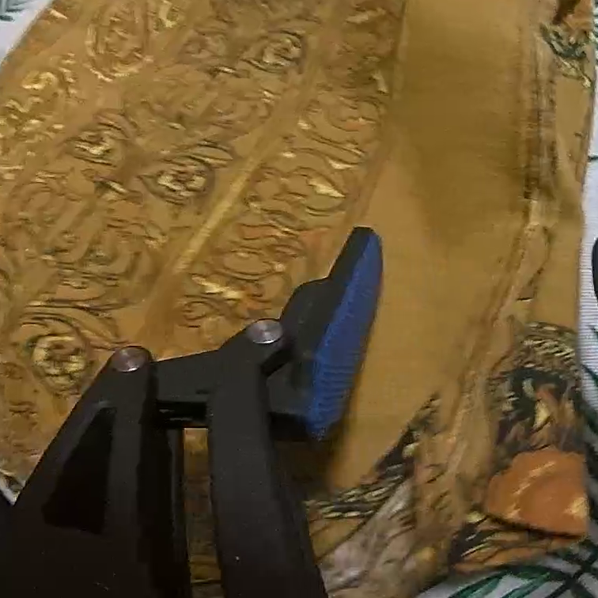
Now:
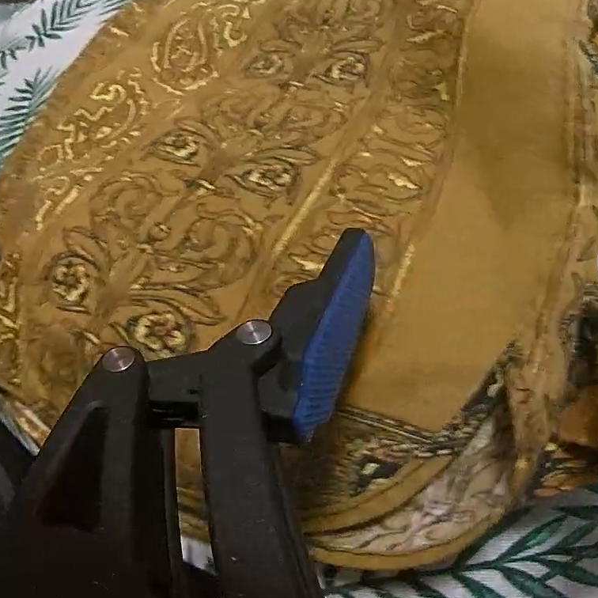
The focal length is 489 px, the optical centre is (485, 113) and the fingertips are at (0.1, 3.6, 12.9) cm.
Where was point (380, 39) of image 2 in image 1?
[319, 18]
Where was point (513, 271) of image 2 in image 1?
[443, 307]
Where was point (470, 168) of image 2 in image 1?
[404, 173]
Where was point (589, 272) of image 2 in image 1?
[533, 312]
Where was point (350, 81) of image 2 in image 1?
[283, 66]
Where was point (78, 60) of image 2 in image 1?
[17, 46]
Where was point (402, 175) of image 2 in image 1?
[326, 180]
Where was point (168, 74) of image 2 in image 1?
[101, 60]
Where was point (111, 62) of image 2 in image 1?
[46, 47]
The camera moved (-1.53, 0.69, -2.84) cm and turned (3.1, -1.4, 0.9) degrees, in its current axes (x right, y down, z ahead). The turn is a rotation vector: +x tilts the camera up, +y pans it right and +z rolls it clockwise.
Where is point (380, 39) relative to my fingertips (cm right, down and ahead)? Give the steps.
In image 1: (319, 18)
Lens distortion: too large to triangulate
Estimated depth ≈ 22.1 cm
Right of the camera ≈ -4.9 cm
Down from the camera ≈ -3.5 cm
From the fingertips = (right, down, depth) - fingertips = (-4.9, -3.5, 22.1) - (0.1, 3.6, 12.9) = (-5.0, -7.1, 9.2) cm
Would the fingertips close on that exact spot? no
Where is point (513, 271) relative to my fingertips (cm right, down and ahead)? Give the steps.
In image 1: (443, 307)
Lens distortion: small
Corrected for the turn = (443, 307) rotated by (-3.1, 1.4, -0.9) degrees = (457, 339)
Disparity in y = 339 - 271 = 68 px
Pixels from centre = 339 - 113 = 226 px
Depth = (focal length × move down - pixels from centre × move ahead) / disparity = (489 × 0.69 - 226 × (-2.84)) / 68 = (337.41 - (-641.84)) / 68 = 979.25 / 68 = 14.4 cm
Right of the camera ≈ 0.9 cm
Down from the camera ≈ 4.8 cm
From the fingertips = (right, down, depth) - fingertips = (0.9, 4.8, 14.4) - (0.1, 3.6, 12.9) = (0.8, 1.2, 1.5) cm
Would the fingertips close on that exact spot? maybe
